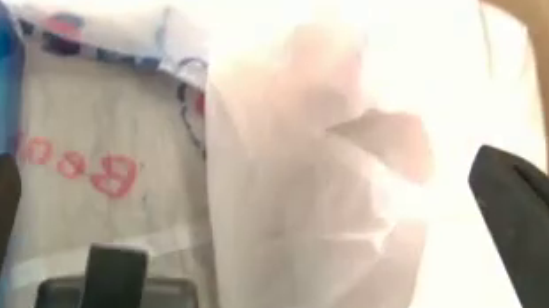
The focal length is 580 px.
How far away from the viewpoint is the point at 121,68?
9.36 inches

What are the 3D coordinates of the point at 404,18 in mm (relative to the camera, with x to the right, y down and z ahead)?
(45, -48, 216)

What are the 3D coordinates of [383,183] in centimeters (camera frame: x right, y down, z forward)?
(3.7, 1.0, 20.8)

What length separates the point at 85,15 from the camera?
217 millimetres

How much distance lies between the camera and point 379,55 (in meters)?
0.216

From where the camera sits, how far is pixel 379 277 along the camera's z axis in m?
0.198

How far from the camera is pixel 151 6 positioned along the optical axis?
8.79 inches

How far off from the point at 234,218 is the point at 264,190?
0.57 inches

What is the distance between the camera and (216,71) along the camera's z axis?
0.192 metres

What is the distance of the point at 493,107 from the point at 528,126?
1.02 inches

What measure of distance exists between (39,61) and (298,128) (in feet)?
0.369

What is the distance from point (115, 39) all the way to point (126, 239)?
3.10 inches

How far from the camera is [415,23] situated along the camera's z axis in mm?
215

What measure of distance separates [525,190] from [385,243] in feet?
0.316

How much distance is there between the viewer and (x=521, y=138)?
225mm

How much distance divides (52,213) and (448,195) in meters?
0.144

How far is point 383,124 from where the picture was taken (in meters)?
0.213

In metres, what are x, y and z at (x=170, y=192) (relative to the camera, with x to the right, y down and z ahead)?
(-0.041, 0.015, 0.223)
